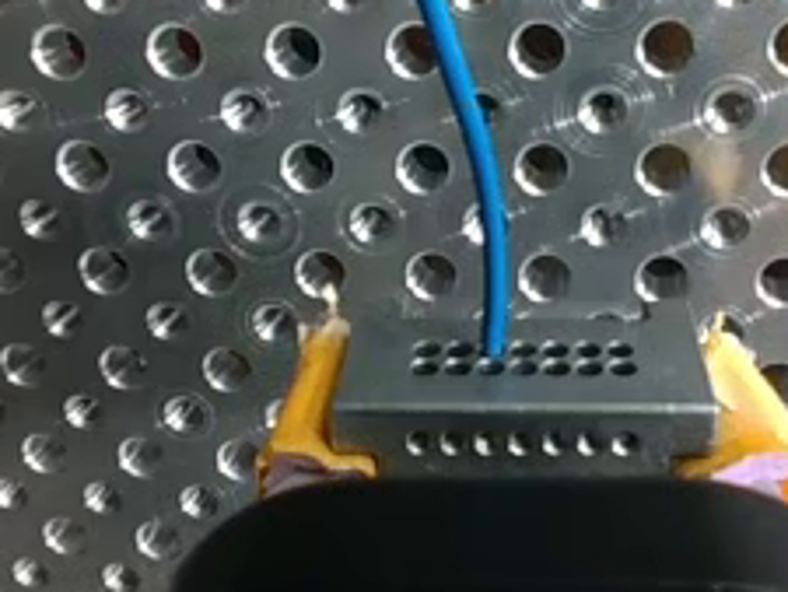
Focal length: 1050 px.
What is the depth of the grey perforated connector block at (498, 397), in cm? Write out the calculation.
True size: about 4.3 cm
Edge pixels: (337, 397), (712, 397)
Size in pixels = 712 - 337 = 375 px
Depth = focal length * true size / size in pixels = 1050 * 4.3 / 375 = 12.0 cm
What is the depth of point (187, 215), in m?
0.186
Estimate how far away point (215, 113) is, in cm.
17.8
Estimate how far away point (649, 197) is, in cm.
17.4
